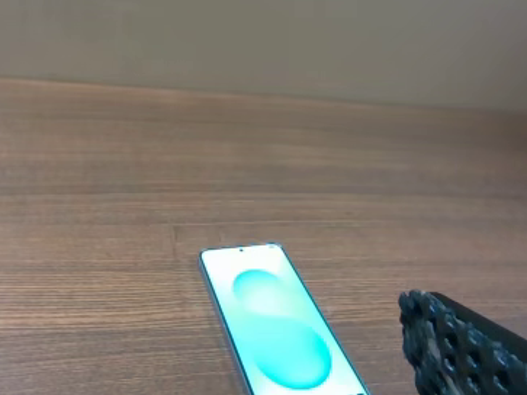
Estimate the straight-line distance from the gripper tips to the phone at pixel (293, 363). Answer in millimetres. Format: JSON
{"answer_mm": 219}
